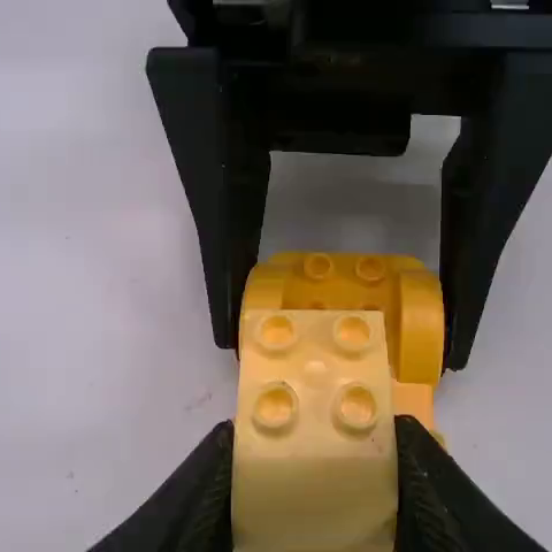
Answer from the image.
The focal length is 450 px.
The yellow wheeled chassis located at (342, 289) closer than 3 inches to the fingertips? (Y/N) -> Y.
